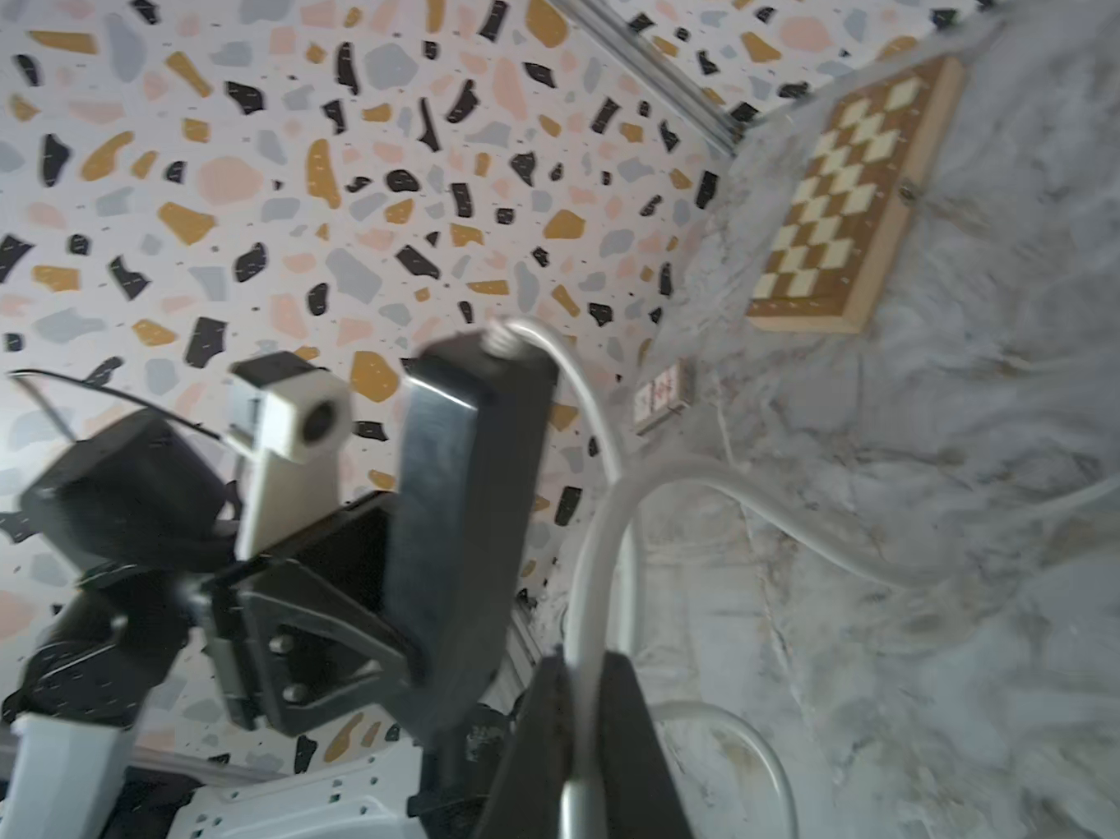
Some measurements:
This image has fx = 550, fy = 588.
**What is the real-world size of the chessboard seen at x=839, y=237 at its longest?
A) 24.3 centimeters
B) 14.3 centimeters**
A) 24.3 centimeters

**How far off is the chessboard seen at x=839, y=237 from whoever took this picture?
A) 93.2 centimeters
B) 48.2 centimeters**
B) 48.2 centimeters

